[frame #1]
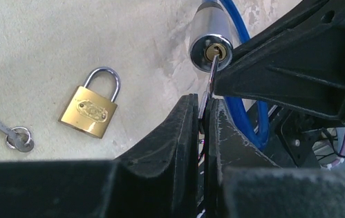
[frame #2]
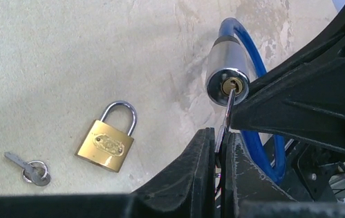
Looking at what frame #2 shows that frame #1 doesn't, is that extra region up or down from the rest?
Up
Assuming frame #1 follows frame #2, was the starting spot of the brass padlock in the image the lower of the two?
Yes
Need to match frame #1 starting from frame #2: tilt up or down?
Down
